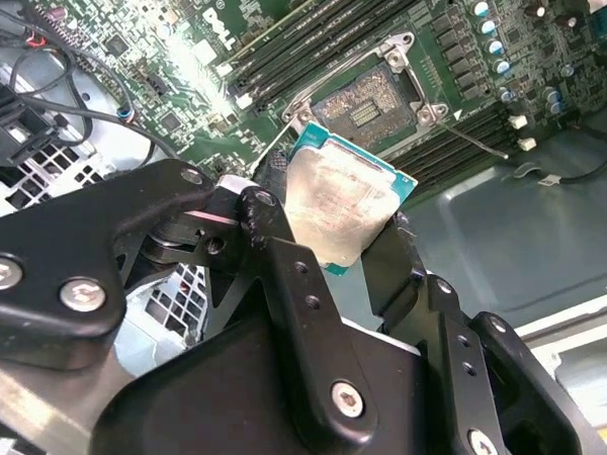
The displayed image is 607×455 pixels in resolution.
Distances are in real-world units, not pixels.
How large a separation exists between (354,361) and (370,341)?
18 mm

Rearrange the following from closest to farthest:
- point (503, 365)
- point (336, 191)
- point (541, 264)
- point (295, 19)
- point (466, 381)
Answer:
point (466, 381) < point (503, 365) < point (336, 191) < point (541, 264) < point (295, 19)

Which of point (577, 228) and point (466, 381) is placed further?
point (577, 228)

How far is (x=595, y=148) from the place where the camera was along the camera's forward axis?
0.855ft

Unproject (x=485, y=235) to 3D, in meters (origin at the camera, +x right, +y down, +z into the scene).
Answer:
(0.123, 0.005, 0.270)

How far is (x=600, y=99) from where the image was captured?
0.905 ft

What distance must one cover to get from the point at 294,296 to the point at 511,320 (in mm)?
174

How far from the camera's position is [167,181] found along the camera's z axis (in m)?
0.097

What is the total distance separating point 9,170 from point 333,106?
21.8 centimetres

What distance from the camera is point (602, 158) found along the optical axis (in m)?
0.252

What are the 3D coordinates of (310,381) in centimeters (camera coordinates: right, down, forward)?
(0.1, 2.4, 6.2)

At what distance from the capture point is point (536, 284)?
0.723ft

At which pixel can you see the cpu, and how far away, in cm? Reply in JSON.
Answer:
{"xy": [339, 203], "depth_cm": 14.4}

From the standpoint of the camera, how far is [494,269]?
0.245 meters

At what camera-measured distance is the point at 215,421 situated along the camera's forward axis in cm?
5.7

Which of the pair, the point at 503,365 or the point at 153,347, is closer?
the point at 503,365

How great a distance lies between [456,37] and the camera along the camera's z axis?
0.830 ft

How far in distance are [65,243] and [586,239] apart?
253 mm
